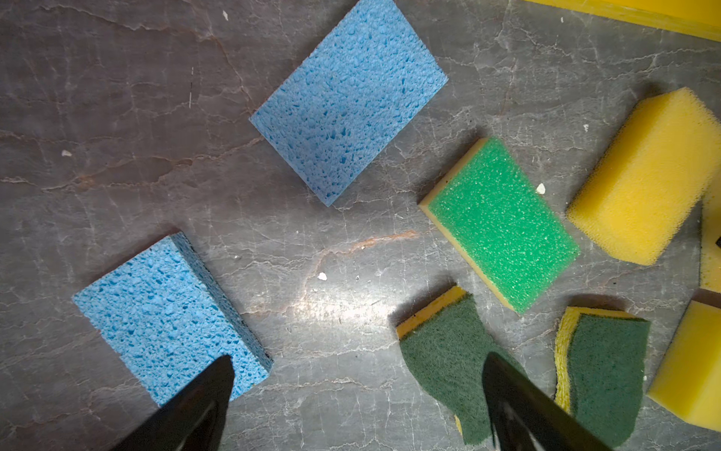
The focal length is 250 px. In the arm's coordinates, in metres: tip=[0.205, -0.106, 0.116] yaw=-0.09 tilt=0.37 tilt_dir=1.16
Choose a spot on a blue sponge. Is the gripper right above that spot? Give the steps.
Blue sponge: at (167, 315)
Going straight down, the gripper lands at: (341, 275)
Offset right in the picture ≈ -0.121 m
Offset up in the picture ≈ -0.017 m
Picture right, in the arm's axes = (cos(yaw), sin(yaw)) = (cos(-0.09), sin(-0.09)) = (0.996, -0.090)
Picture up, in the arm's axes = (-sin(yaw), cos(yaw)) = (0.090, 0.996)
Move = offset right · picture right + offset up · picture up = -0.121 · (0.996, -0.090) + (-0.017) · (0.090, 0.996) = (-0.122, -0.006) m
Goal = tip + move = (0.205, -0.106) + (-0.122, -0.006) = (0.083, -0.112) m
Distance to move = √((-0.122)² + (-0.006)²) = 0.122 m
Lined up (within 0.02 m)? 0.122 ≥ 0.02, so no
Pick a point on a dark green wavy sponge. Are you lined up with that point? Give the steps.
Dark green wavy sponge: at (448, 371)
Going straight down, the gripper lands at: (341, 275)
Offset right in the picture ≈ 0.080 m
Offset up in the picture ≈ -0.067 m
Picture right, in the arm's axes = (cos(yaw), sin(yaw)) = (cos(-0.09), sin(-0.09)) = (0.996, -0.090)
Picture up, in the arm's axes = (-sin(yaw), cos(yaw)) = (0.090, 0.996)
Move = offset right · picture right + offset up · picture up = 0.080 · (0.996, -0.090) + (-0.067) · (0.090, 0.996) = (0.074, -0.074) m
Goal = tip + move = (0.205, -0.106) + (0.074, -0.074) = (0.279, -0.180) m
Distance to move = √(0.074² + (-0.074)²) = 0.105 m
Lined up (within 0.02 m)? 0.105 ≥ 0.02, so no
